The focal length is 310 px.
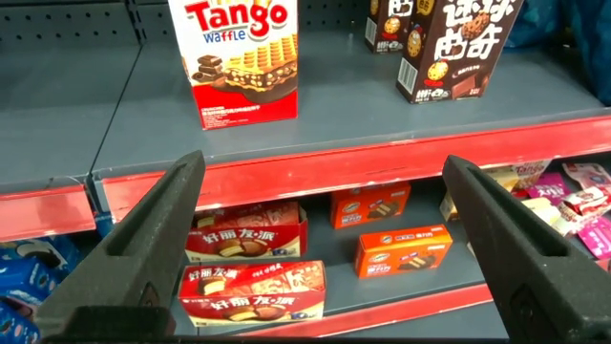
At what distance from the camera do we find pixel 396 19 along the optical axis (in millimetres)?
414

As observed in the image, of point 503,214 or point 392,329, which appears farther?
point 392,329

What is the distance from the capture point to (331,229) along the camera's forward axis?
2.254 ft

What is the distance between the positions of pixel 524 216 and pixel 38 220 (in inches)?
13.29

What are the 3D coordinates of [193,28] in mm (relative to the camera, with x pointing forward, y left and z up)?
(260, 93, 124)

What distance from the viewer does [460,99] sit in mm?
341

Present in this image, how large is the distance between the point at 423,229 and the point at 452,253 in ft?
0.407

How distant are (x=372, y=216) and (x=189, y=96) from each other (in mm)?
485

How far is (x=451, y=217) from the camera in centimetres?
70.4

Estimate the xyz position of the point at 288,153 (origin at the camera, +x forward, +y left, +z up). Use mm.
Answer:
(292, 13, 19)

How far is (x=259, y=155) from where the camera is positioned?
0.288 metres

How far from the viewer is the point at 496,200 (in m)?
0.098

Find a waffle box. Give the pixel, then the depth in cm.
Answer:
(243,57), 28.4 cm

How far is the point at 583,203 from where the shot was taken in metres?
0.576

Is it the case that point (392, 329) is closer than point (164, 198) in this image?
No

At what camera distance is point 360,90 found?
36.3 centimetres

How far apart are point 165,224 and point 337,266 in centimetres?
57.9

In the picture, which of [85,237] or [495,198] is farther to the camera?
[85,237]
